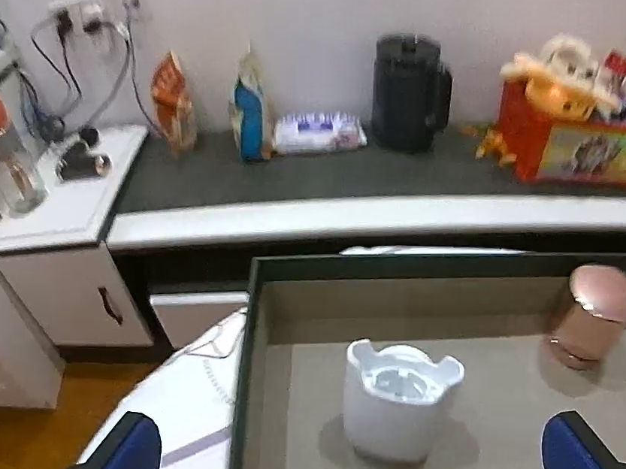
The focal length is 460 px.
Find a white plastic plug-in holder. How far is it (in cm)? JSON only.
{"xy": [400, 408], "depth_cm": 20.0}
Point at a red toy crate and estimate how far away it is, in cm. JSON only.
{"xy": [580, 141], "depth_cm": 82.4}
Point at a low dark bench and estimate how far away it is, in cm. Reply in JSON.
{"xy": [388, 186], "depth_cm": 87.6}
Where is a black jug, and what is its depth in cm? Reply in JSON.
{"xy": [410, 92], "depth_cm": 83.6}
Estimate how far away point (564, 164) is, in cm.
86.9
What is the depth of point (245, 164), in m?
0.923
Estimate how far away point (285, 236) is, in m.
0.797
